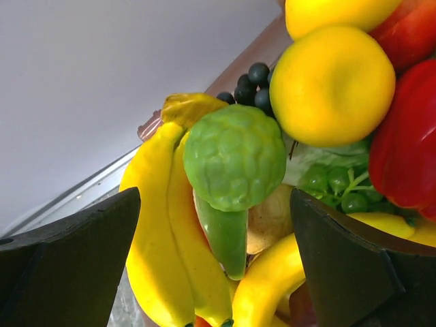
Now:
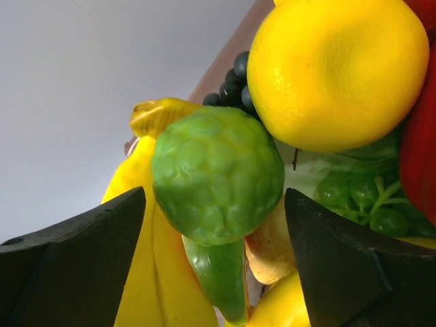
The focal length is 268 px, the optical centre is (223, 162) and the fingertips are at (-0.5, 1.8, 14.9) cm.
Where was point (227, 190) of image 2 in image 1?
[254, 168]
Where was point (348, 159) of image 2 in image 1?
[331, 154]
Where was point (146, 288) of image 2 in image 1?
[167, 244]
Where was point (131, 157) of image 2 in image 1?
[153, 138]
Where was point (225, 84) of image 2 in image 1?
[239, 86]
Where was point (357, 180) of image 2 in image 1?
[335, 171]
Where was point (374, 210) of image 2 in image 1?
[344, 194]
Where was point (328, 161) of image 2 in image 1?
[315, 156]
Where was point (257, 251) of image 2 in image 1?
[249, 225]
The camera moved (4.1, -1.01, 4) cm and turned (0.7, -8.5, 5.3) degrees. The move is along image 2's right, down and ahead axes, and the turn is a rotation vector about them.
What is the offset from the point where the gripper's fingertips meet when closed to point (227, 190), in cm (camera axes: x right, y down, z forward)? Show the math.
In image 1: (254, 168)
Lens distortion: small
Without the rotation = (254, 168) rotated by (-0.7, 8.5, -5.3) degrees = (296, 167)
Disparity in x = 296 − 227 = 69 px
Pixels from centre = 296 − 223 = 73 px
Depth = (focal length × move right − pixels from centre × move ahead) / disparity = (268 × 4.1 − 73 × 4) / 69 = (1098.8 − 292) / 69 = 806.8 / 69 = 11.7 cm
Right of the camera = (x − centre x) × depth / focal length = (227 − 223) × 11.7 / 268 = 0.2 cm
Down from the camera = (y − centre y) × depth / focal length = (190 − 162) × 11.7 / 268 = 1.2 cm
From the fingertips = (right, down, depth) − fingertips = (0.2, 1.2, 11.7) − (-0.5, 1.8, 14.9) = (0.7, -0.6, -3.2) cm
Between the fingers? no
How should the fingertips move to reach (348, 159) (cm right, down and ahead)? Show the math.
In image 1: (331, 154)
Lens distortion: small
Without the rotation = (331, 154) rotated by (-0.7, 8.5, -5.3) degrees = (379, 144)
Disparity in x = 379 − 348 = 31 px
Pixels from centre = 379 − 223 = 156 px
Depth = (focal length × move right − pixels from centre × move ahead) / disparity = (268 × 4.1 − 156 × 4) / 31 = (1098.8 − 624) / 31 = 474.8 / 31 = 15.3 cm
Right of the camera = (x − centre x) × depth / focal length = (348 − 223) × 15.3 / 268 = 7.1 cm
Down from the camera = (y − centre y) × depth / focal length = (159 − 162) × 15.3 / 268 = -0.2 cm
From the fingertips = (right, down, depth) − fingertips = (7.1, -0.2, 15.3) − (-0.5, 1.8, 14.9) = (7.6, -2.0, 0.4) cm
Between the fingers? no
